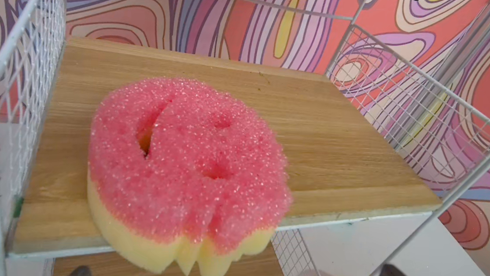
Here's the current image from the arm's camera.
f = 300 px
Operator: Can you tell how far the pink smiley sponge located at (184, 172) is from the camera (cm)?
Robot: I'd estimate 13.1 cm.
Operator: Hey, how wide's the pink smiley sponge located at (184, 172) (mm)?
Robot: Something like 91 mm.
